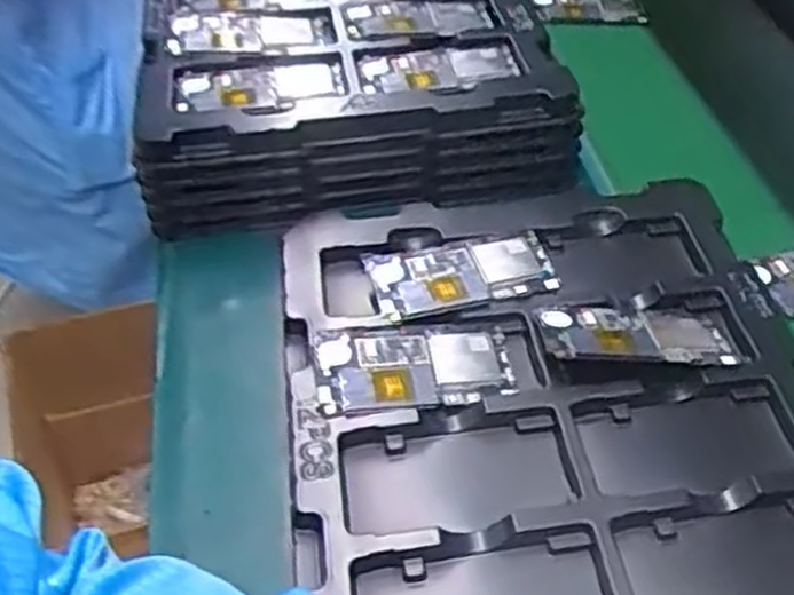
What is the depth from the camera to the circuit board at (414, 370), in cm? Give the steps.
Edge pixels: (317, 375), (509, 357)
Physical size parallel to the image plane ≈ 12.1 cm
Apparent size = √((509 − 317)² + (375 − 357)²) = 193 px
Focal length ≈ 900 px
Distance from the camera = focal length × physical size / apparent size = 900 × 12.1 / 193 = 56.4 cm
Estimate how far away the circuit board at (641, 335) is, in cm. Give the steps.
Edge pixels: (540, 331), (732, 342)
Physical size parallel to the image plane ≈ 12.7 cm
Apparent size = √((732 − 540)² + (342 − 331)²) = 192 px
Distance from the camera = focal length × physical size / apparent size = 900 × 12.7 / 192 = 59.5 cm
